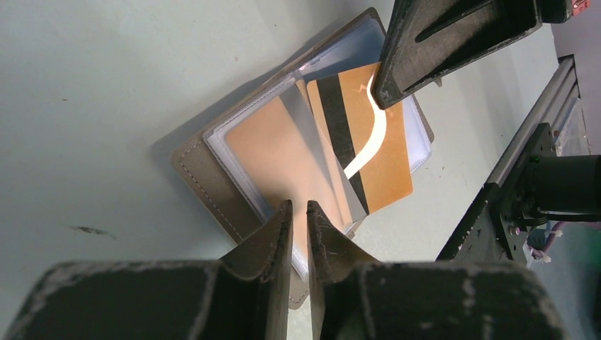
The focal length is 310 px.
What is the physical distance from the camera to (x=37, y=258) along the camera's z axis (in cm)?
10.3

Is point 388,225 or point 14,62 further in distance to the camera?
point 388,225

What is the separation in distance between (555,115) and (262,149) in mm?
498

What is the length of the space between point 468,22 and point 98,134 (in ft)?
0.572

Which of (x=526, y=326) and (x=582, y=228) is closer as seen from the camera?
(x=526, y=326)

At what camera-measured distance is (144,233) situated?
0.122 m

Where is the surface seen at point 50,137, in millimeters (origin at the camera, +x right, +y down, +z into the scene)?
(-88, -12, 106)

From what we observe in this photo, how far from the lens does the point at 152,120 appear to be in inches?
4.92

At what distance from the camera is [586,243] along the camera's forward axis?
0.526 meters

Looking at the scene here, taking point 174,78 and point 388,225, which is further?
point 388,225

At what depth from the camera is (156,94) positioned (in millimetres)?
126

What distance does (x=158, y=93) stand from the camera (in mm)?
127

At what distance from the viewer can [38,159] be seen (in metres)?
0.103

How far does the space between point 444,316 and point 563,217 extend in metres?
0.399

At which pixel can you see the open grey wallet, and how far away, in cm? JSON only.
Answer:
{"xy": [206, 180], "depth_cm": 13.2}

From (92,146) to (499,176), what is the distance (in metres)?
0.359

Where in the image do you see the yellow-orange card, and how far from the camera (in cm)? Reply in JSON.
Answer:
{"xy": [383, 163], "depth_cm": 18.2}

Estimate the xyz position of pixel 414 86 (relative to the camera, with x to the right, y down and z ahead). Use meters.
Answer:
(0.060, -0.045, 0.162)

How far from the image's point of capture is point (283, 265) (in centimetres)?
8.5
